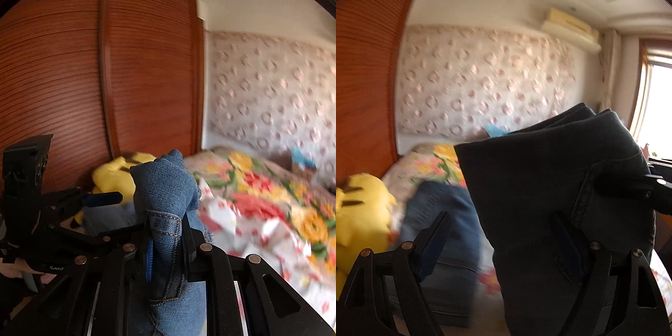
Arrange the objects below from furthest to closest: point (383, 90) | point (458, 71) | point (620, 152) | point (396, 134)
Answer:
point (458, 71), point (396, 134), point (383, 90), point (620, 152)

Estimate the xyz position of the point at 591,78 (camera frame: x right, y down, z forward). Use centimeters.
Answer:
(124.2, -127.1, 175.2)

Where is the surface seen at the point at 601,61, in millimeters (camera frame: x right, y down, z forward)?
(1407, -1530, 1573)

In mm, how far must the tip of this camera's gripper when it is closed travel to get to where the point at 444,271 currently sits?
123

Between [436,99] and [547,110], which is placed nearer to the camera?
[436,99]

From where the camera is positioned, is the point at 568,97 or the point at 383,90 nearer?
the point at 383,90

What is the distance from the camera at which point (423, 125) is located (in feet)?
5.669

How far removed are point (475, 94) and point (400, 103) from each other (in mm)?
943

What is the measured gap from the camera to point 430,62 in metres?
1.381

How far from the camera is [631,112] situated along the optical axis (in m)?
1.369

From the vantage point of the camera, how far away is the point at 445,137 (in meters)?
1.867

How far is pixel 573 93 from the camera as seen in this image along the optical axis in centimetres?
184.3

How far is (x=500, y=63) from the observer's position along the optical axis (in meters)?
1.554

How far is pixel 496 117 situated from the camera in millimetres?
1888

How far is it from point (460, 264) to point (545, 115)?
202.4 centimetres

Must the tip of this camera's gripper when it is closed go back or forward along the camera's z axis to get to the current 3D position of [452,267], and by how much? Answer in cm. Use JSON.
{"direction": "forward", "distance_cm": 4.3}

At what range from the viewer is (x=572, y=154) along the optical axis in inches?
3.14

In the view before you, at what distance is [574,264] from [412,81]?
2.058m

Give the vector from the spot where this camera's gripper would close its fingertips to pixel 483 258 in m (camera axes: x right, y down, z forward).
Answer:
(-0.028, 0.100, 0.089)

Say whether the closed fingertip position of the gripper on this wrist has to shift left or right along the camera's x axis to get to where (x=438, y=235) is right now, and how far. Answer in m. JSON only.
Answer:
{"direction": "left", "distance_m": 0.035}

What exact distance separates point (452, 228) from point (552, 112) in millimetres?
2016

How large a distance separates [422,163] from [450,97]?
1.068m

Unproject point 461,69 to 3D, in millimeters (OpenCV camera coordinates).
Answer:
(-469, -1121, 1511)

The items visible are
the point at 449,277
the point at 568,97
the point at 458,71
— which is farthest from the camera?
the point at 568,97

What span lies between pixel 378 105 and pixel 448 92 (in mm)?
1101

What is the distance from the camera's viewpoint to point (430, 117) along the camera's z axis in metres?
1.707

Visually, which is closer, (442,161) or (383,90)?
(383,90)
